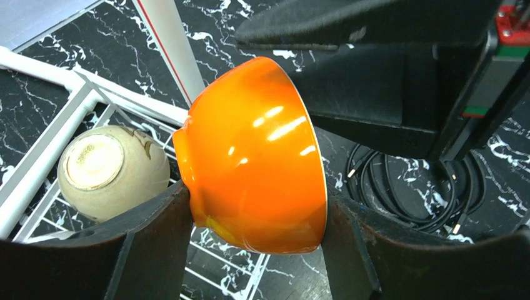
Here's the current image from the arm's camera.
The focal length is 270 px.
How big is the orange bowl near column 247, row 150 along its longest side? Roughly is fine. Answer in a sentence. End to end, the orange bowl near column 247, row 150 spans about 9 centimetres.
Please tell me the depth of the white bowl near column 113, row 170 as seen from the camera. Roughly is fine. Answer in a sentence. The depth of the white bowl near column 113, row 170 is 26 centimetres.
Give me the range from the camera to the orange bowl near column 247, row 150. Roughly is fine. Answer in a sentence. The orange bowl near column 247, row 150 sits 11 centimetres from the camera.
Does the orange bowl near column 247, row 150 fit in 2.9 centimetres of space side to side? nope
